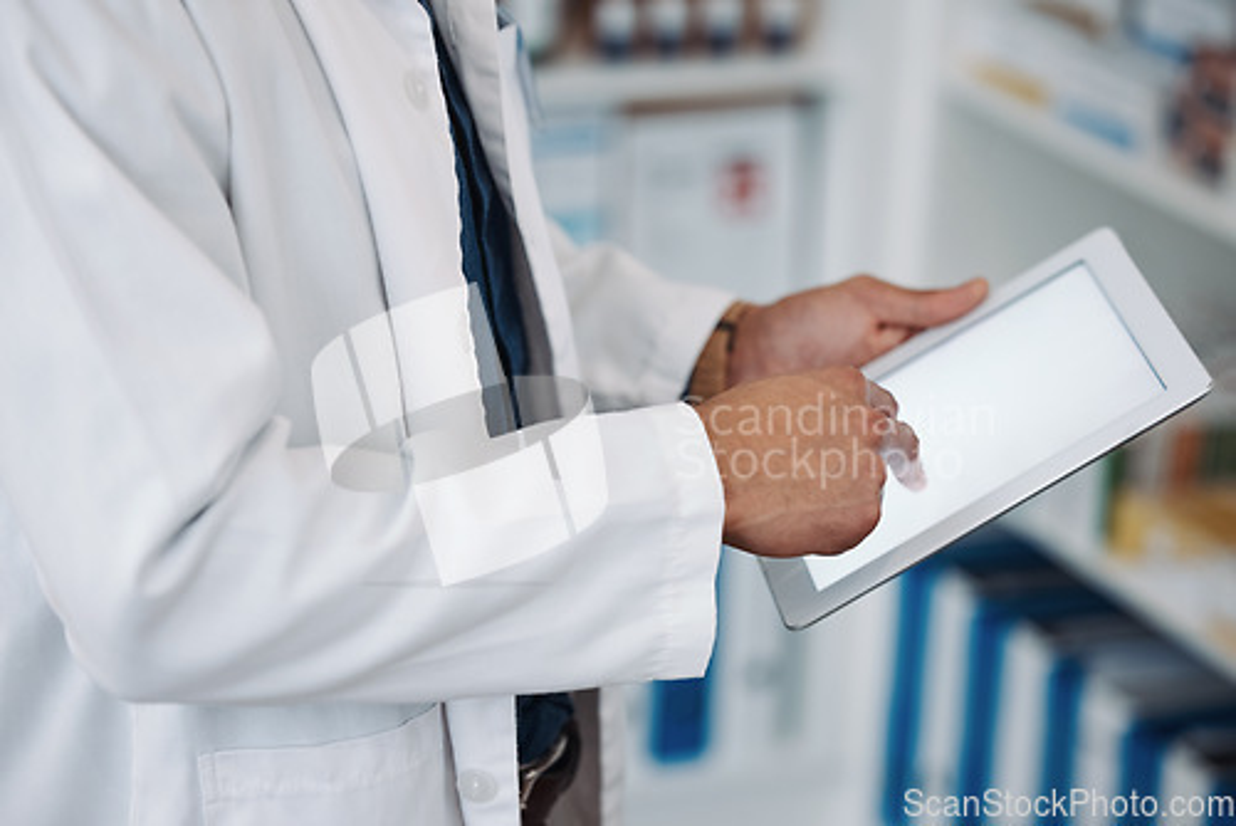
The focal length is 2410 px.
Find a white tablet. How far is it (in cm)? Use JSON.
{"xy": [1012, 409], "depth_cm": 119.8}
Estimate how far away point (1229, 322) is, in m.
1.70
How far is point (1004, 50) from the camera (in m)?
1.74
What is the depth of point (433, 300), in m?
1.10
